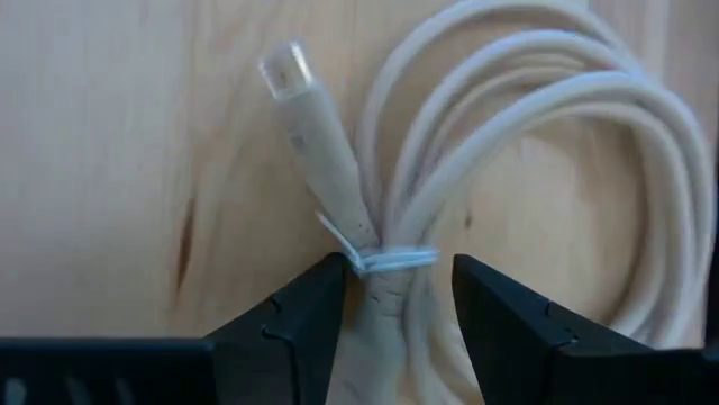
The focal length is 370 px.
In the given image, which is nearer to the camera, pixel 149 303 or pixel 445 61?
pixel 149 303

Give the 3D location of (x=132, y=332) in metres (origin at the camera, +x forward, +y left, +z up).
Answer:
(0.094, 0.061, -0.033)

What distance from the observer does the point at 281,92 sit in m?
0.10

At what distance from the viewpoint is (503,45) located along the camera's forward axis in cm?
11.8

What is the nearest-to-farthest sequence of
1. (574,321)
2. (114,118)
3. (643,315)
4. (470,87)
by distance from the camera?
(574,321), (114,118), (470,87), (643,315)

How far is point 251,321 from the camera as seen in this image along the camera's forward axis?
0.214 ft

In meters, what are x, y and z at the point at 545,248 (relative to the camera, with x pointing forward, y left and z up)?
(0.142, -0.071, -0.017)

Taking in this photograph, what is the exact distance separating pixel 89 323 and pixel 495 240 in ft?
0.42

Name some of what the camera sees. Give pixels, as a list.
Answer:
- white zip tie (376, 258)

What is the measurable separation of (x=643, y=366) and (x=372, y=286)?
0.07m

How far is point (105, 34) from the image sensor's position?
0.09 metres

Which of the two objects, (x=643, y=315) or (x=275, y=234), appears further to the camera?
(x=643, y=315)

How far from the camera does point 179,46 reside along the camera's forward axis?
0.319 ft

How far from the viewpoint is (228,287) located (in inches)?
4.01

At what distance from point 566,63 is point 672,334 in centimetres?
11.8

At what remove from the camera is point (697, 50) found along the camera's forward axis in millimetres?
169

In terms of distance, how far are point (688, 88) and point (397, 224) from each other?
0.17 m

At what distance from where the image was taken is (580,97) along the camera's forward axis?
0.12m
